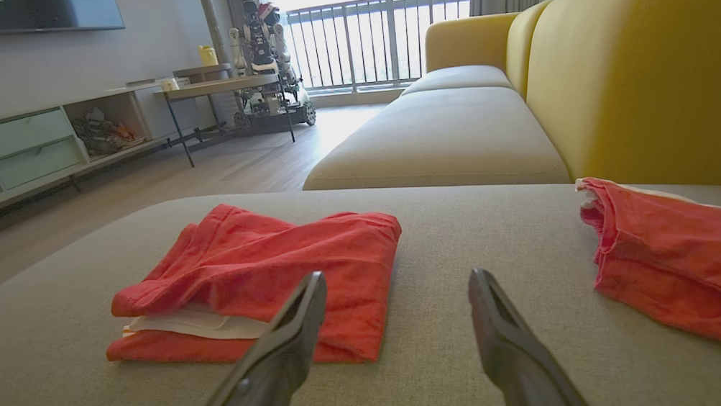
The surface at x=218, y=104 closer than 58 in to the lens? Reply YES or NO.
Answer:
NO
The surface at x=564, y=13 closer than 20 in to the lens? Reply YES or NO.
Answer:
NO
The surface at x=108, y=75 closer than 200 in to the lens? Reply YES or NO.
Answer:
YES
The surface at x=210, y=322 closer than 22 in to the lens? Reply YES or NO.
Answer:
YES
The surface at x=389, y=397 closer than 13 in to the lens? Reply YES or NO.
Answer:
YES
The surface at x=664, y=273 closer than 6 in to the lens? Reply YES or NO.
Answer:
NO
